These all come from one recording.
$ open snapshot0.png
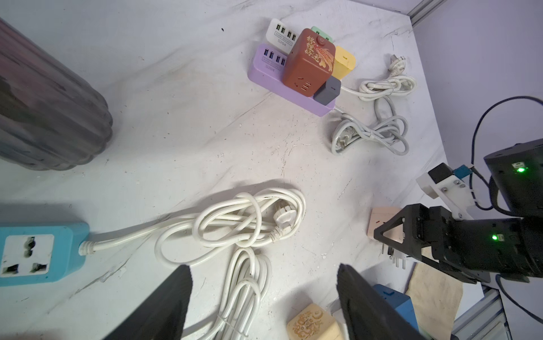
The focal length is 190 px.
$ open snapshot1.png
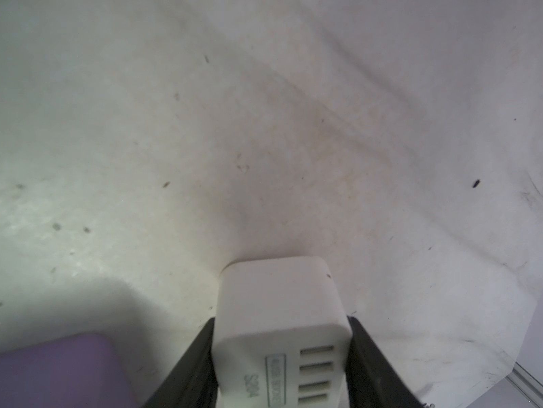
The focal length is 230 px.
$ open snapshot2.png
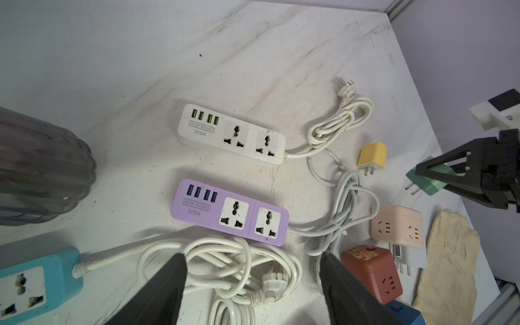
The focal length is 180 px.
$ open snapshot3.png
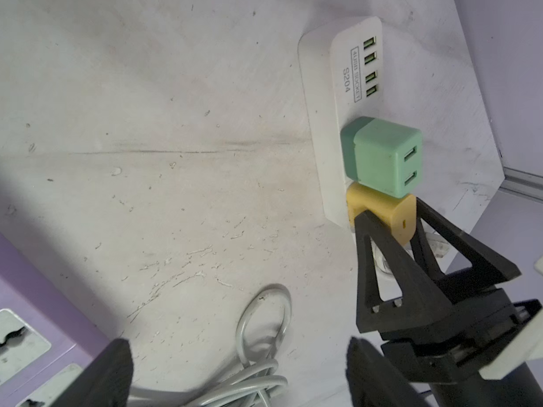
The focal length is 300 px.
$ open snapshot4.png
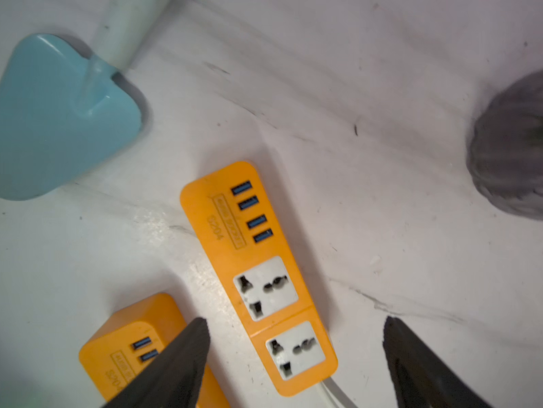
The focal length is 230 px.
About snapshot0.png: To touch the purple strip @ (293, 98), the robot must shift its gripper 0.05 meters to the right, 0.04 meters up and 0.29 meters forward.
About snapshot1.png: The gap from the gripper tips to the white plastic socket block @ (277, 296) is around 0.02 meters.
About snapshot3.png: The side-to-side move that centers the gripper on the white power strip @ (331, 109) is 0.06 meters to the right.
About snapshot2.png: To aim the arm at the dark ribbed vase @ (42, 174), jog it 0.18 meters to the left and 0.01 meters up.
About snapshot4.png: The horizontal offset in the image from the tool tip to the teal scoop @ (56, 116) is 0.15 meters to the left.
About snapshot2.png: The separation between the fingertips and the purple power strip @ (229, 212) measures 0.15 meters.
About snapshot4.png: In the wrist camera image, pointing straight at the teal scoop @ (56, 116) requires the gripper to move up.
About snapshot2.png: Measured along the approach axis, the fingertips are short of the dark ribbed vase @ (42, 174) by 0.07 meters.
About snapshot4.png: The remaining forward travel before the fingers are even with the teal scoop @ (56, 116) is 0.08 meters.
